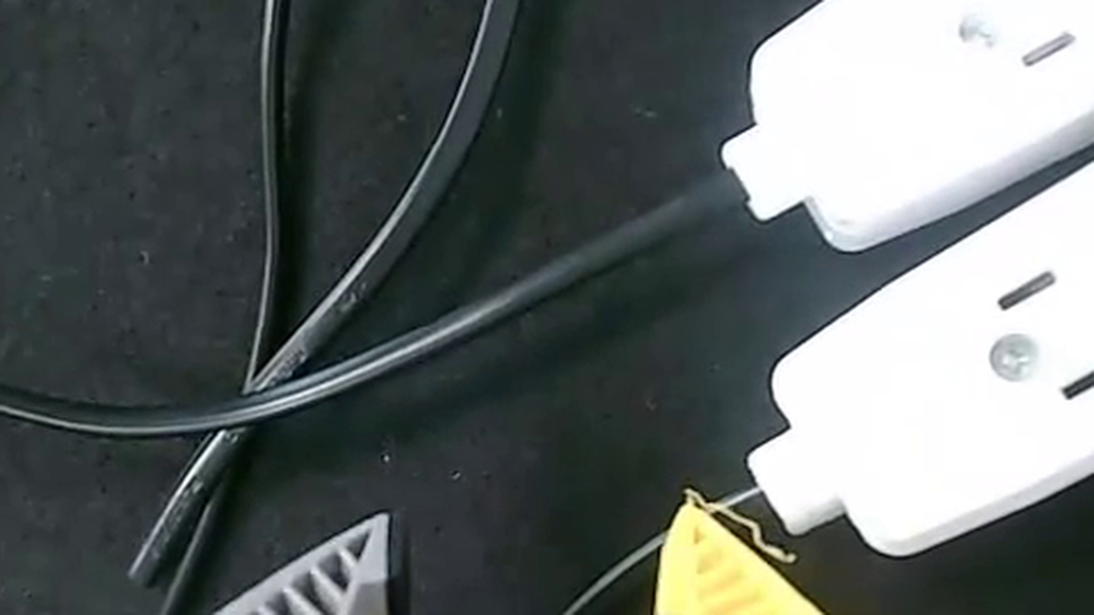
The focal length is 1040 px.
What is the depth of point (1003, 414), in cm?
12.0
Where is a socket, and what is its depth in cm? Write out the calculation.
Position in the image: (990, 389)
Edges: (932, 259), (1066, 486)
Apparent size = sqrt((1066 - 932)**2 + (486 - 259)**2) = 264 px
Actual size ~ 3.0 cm
Depth = focal length * actual size / apparent size = 1040 * 3.0 / 264 = 11.8 cm
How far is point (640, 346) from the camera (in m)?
0.151
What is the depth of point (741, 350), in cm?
14.7
